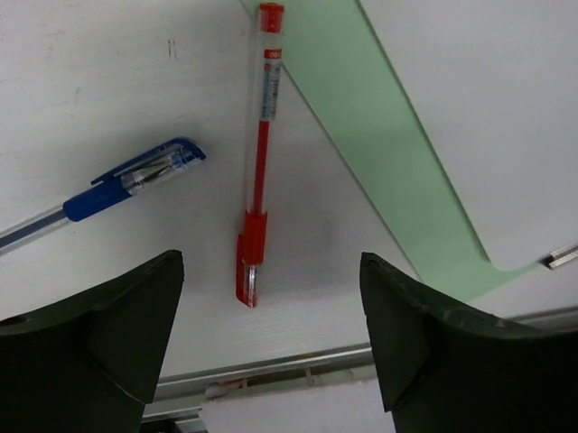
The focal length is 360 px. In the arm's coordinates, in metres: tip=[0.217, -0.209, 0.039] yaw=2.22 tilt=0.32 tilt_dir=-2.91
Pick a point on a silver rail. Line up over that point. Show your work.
Silver rail: at (297, 365)
Spot straight below the gripper: (265, 229)
Offset right in the image: about 0.021 m
Offset up in the image: about -0.138 m
Image right, in the arm's axes = (cos(yaw), sin(yaw)) = (cos(2.22), sin(2.22)) = (-0.605, 0.797)
Image up, in the arm's axes = (-sin(yaw), cos(yaw)) = (-0.797, -0.605)
Move = offset right * image right + offset up * image up = 0.021 * (-0.605, 0.797) + (-0.138) * (-0.797, -0.605) = (0.097, 0.100) m
New position = tip + move = (0.217, -0.209) + (0.097, 0.100) = (0.314, -0.109) m
Length of the move = sqrt(0.097^2 + 0.100^2) = 0.139 m
Lined up to begin with (within 0.02 m)? 0.139 >= 0.02, so no
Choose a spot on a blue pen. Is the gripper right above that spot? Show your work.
Blue pen: at (108, 189)
Spot straight below the gripper: (265, 229)
Offset right in the image: about -0.065 m
Offset up in the image: about 0.025 m
Image right, in the arm's axes = (cos(yaw), sin(yaw)) = (cos(2.22), sin(2.22)) = (-0.605, 0.797)
Image up, in the arm's axes = (-sin(yaw), cos(yaw)) = (-0.797, -0.605)
Move = offset right * image right + offset up * image up = -0.065 * (-0.605, 0.797) + 0.025 * (-0.797, -0.605) = (0.019, -0.067) m
New position = tip + move = (0.217, -0.209) + (0.019, -0.067) = (0.236, -0.276) m
Length of the move = sqrt(0.019^2 + (-0.067)^2) = 0.070 m
Lined up (within 0.02 m)? 0.070 >= 0.02, so no
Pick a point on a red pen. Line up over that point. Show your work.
Red pen: at (257, 180)
Spot straight below the gripper: (265, 229)
Offset right in the image: about -0.003 m
Offset up in the image: about 0.025 m
Image right, in the arm's axes = (cos(yaw), sin(yaw)) = (cos(2.22), sin(2.22)) = (-0.605, 0.797)
Image up, in the arm's axes = (-sin(yaw), cos(yaw)) = (-0.797, -0.605)
Move = offset right * image right + offset up * image up = -0.003 * (-0.605, 0.797) + 0.025 * (-0.797, -0.605) = (-0.018, -0.018) m
New position = tip + move = (0.217, -0.209) + (-0.018, -0.018) = (0.199, -0.227) m
Length of the move = sqrt((-0.018)^2 + (-0.018)^2) = 0.025 m
Lined up to begin with (within 0.02 m)? 0.025 >= 0.02, so no
